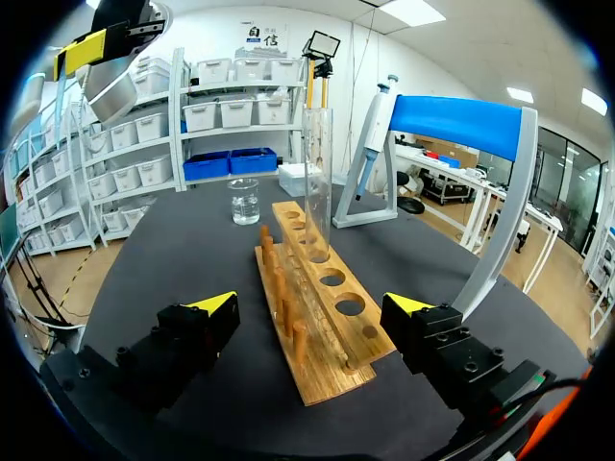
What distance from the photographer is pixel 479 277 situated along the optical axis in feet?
0.503

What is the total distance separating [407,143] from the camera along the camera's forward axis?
202.0 centimetres

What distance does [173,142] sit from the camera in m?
1.342

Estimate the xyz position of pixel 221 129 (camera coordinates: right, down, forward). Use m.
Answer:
(-0.753, -0.796, 1.440)

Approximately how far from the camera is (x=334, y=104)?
2.211 metres

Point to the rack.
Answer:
(322, 317)

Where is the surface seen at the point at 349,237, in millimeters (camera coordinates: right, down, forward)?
(70, 25, 376)

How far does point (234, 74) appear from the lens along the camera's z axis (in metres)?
1.359

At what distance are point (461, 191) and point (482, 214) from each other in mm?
1977

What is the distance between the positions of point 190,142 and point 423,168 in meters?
3.351

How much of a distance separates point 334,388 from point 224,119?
176.7 cm

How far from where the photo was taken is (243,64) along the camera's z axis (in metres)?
1.275

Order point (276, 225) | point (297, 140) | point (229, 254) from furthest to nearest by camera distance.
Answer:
point (297, 140)
point (276, 225)
point (229, 254)

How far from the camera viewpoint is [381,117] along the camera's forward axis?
0.276 meters

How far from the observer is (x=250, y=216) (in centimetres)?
40.3

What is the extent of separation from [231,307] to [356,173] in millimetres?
336

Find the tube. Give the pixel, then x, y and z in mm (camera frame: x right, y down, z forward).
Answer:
(319, 183), at (5, -29, 142)

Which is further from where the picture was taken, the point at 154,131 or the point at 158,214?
the point at 154,131

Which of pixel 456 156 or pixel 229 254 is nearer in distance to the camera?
pixel 229 254
